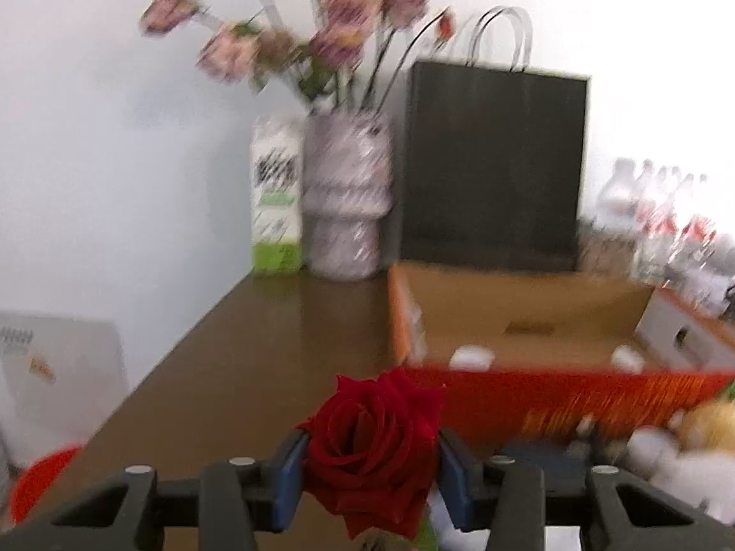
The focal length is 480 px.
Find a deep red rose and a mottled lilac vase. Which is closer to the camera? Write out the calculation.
Deep red rose: pixel (371, 452), depth ~ 12.8 cm
Mottled lilac vase: pixel (347, 147), depth ~ 61.0 cm
Depths: 12.8 < 61.0
Answer: deep red rose
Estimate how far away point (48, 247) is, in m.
0.83
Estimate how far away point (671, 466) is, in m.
0.24
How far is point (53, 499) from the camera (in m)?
0.25
